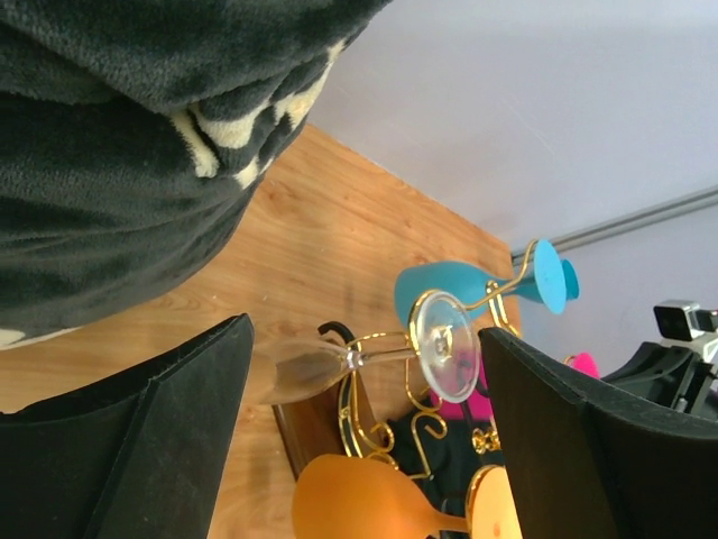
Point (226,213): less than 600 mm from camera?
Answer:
Yes
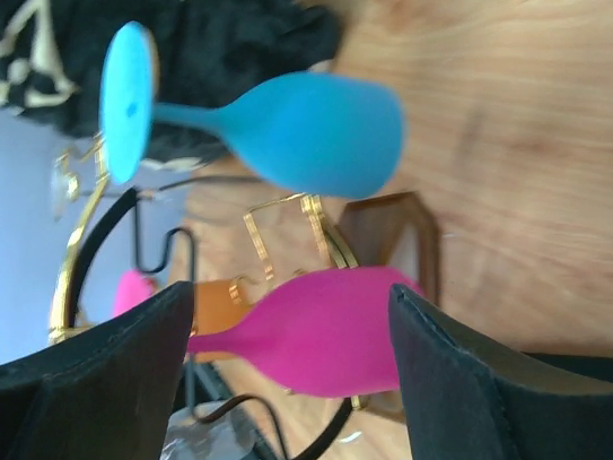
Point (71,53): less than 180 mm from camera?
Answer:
No
